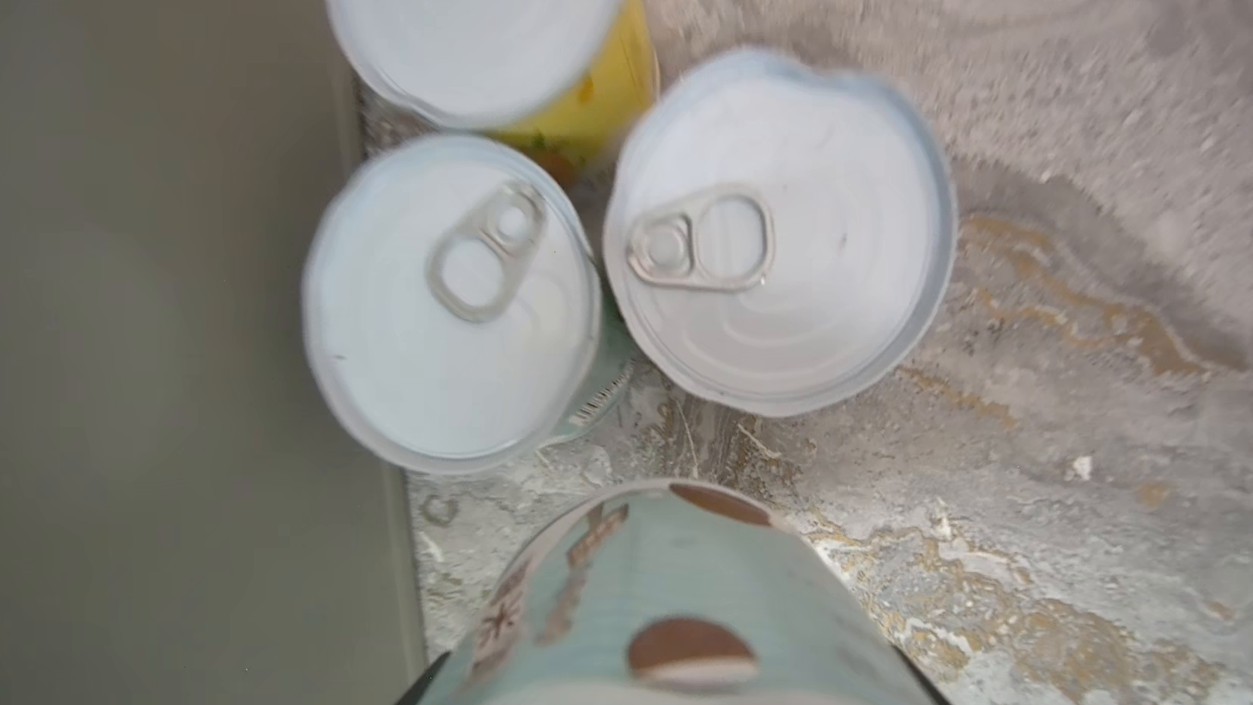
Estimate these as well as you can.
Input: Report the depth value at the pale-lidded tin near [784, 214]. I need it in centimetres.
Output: It's about 11.3 centimetres away.
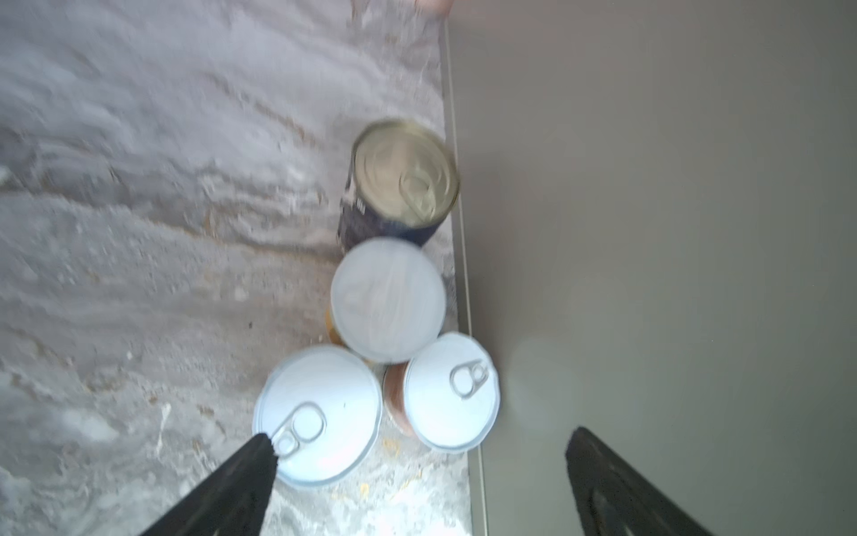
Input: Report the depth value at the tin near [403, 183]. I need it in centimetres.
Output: It's about 19.3 centimetres away.
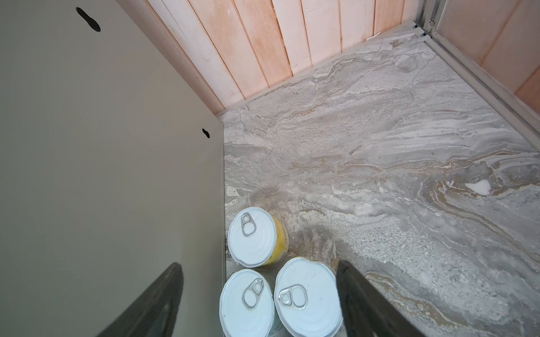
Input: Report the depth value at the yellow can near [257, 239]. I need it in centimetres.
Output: It's about 25.7 centimetres away.
